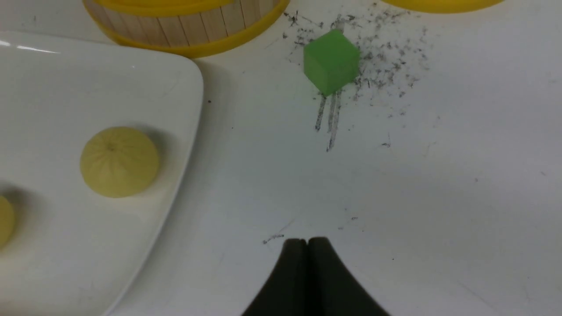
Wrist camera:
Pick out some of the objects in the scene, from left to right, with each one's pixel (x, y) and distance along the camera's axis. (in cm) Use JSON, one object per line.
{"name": "yellow round object", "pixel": [7, 217], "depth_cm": 28.7}
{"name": "white tray", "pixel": [73, 250], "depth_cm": 29.4}
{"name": "yellow round object", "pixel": [117, 162], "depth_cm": 28.1}
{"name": "yellow wooden bowl", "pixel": [189, 28], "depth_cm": 34.1}
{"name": "green cube", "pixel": [331, 62], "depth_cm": 32.2}

